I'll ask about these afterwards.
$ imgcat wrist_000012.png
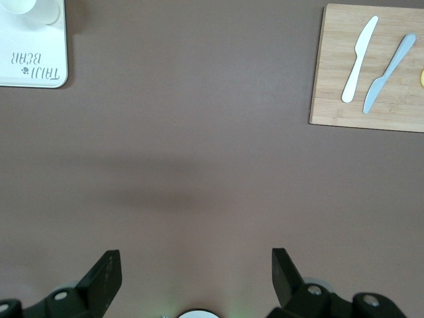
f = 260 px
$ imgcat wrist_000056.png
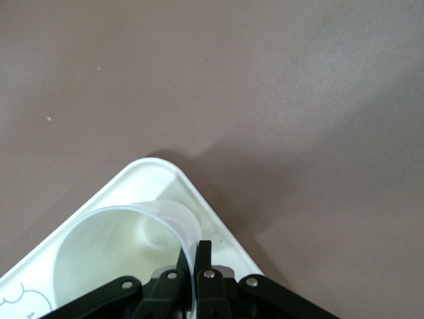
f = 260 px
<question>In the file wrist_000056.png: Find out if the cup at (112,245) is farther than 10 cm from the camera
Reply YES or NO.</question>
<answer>YES</answer>
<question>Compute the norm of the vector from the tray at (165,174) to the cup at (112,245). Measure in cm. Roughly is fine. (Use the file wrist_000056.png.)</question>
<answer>6 cm</answer>
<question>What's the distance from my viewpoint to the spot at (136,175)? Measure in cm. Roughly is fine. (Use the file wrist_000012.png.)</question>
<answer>59 cm</answer>
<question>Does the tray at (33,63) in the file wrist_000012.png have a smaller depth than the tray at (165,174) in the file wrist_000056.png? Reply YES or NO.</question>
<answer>NO</answer>
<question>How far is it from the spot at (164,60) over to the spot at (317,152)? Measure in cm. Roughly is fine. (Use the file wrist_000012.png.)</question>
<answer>39 cm</answer>
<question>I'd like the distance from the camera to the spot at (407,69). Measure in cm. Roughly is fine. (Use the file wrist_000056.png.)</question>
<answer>18 cm</answer>
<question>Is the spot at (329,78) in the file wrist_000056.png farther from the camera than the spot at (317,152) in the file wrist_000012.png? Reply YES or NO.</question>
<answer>NO</answer>
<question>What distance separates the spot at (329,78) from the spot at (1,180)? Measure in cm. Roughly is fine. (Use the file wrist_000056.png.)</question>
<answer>31 cm</answer>
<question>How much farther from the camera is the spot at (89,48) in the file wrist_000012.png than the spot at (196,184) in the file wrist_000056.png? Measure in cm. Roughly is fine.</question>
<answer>34 cm</answer>
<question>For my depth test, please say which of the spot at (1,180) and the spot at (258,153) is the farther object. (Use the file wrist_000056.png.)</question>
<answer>the spot at (1,180)</answer>
